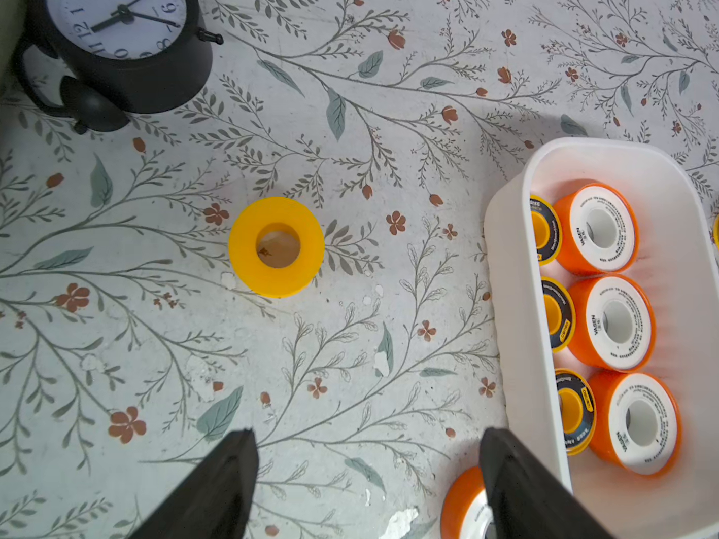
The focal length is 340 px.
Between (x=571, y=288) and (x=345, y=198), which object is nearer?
(x=345, y=198)

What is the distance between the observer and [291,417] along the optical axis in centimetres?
22.6

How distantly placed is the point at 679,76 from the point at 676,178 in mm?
201

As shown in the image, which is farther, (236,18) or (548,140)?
(548,140)

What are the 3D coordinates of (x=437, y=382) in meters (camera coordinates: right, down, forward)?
(0.057, 0.078, 0.252)

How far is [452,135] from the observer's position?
278 millimetres

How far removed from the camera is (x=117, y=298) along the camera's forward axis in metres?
0.215

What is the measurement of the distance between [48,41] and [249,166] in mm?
117

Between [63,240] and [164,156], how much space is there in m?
0.074

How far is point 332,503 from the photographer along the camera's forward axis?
224mm

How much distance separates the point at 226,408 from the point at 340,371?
0.073 m

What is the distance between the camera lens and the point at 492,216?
0.259 metres

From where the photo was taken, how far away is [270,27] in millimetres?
257

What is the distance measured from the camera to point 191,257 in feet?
0.744

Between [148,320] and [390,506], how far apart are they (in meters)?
0.190

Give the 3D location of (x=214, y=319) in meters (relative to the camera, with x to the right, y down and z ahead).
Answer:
(-0.091, 0.029, 0.225)

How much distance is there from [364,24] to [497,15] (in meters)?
0.133

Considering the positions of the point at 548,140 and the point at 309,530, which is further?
the point at 548,140

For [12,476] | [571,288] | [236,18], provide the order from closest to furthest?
[12,476] < [236,18] < [571,288]

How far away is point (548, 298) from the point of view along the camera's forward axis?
26.0 centimetres

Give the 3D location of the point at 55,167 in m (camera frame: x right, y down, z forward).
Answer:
(-0.185, -0.059, 0.217)

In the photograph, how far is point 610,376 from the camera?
10.33 inches

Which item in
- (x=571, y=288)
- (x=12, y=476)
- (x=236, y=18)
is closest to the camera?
(x=12, y=476)
